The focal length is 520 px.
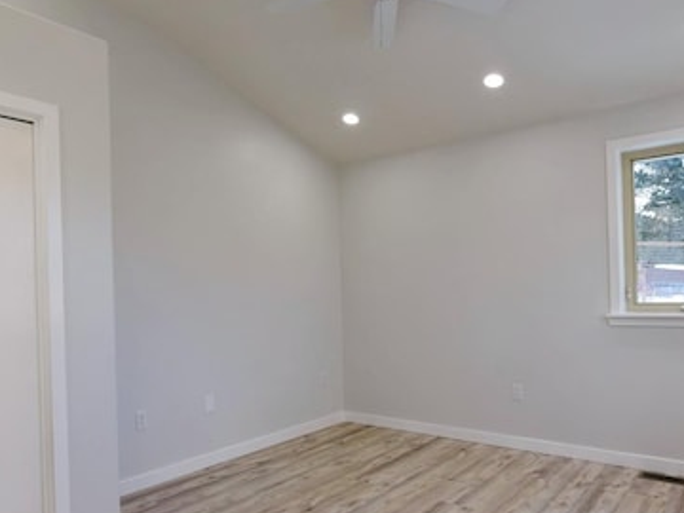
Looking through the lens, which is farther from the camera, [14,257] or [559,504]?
[559,504]

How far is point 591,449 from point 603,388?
1.46ft

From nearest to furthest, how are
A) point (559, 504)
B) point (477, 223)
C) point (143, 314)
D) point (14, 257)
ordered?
point (14, 257) < point (559, 504) < point (143, 314) < point (477, 223)

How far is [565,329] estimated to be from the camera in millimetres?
3701

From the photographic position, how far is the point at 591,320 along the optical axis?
3.59 meters

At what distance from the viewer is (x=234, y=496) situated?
10.3 ft

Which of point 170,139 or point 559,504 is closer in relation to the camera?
point 559,504

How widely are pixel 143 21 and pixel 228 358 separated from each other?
2.40 metres

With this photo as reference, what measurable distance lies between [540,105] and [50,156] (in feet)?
10.00

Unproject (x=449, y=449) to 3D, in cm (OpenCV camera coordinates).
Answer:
(83, 149, 393)

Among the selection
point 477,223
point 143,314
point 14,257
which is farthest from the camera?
point 477,223

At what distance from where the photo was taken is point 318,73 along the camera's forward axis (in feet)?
12.3

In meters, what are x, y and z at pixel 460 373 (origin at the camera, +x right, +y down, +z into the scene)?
(0.98, 0.96, 4.21)

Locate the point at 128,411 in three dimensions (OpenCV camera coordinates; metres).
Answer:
(-1.35, 0.99, 3.31)

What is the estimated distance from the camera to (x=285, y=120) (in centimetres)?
446

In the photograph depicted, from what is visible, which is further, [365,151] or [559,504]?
[365,151]

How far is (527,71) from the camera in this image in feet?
11.0

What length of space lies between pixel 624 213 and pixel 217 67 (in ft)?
10.1

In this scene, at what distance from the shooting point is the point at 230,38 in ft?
11.7

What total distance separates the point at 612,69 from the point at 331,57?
1.78 metres

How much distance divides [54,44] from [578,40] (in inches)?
108

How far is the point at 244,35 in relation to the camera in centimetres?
351

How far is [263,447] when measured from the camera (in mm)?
4105
